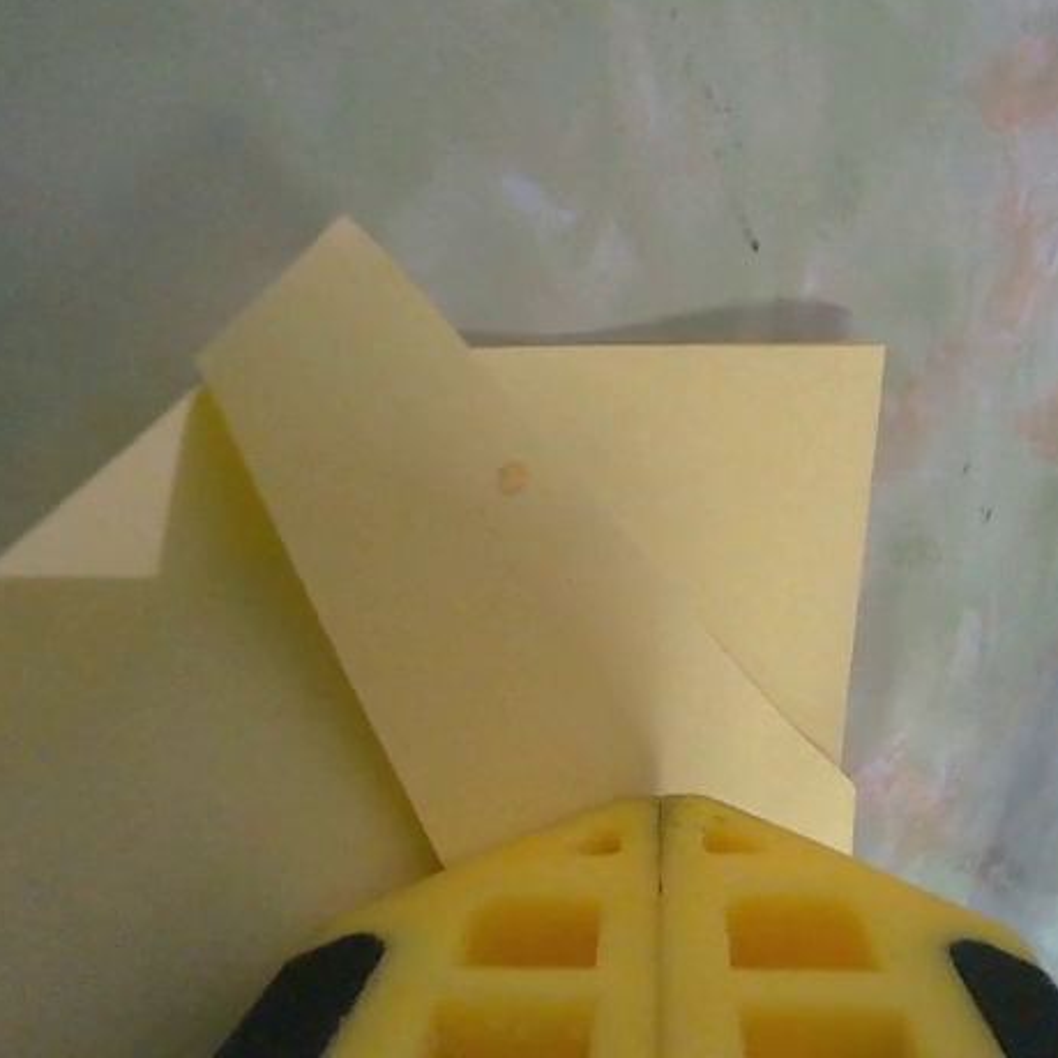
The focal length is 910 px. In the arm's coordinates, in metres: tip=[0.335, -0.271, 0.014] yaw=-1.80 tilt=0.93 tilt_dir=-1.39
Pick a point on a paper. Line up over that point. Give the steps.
Paper: at (535, 621)
Going straight down, the gripper lands at: (660, 787)
Gap right in the image ≈ -0.016 m
Gap up in the image ≈ 0.022 m
Image right, in the arm's axes = (cos(yaw), sin(yaw)) = (cos(-1.80), sin(-1.80)) = (-0.227, -0.974)
Image up, in the arm's axes = (-sin(yaw), cos(yaw)) = (0.974, -0.227)
Move = gap right × image right + gap up × image up = -0.016 × (-0.227, -0.974) + 0.022 × (0.974, -0.227) = (0.025, 0.011) m
Target = tip + move = (0.335, -0.271) + (0.025, 0.011) = (0.360, -0.260) m
Distance to move = √(0.025² + 0.011²) = 0.027 m
Lined up before the move (within 0.02 m)? 0.027 ≥ 0.02, so no
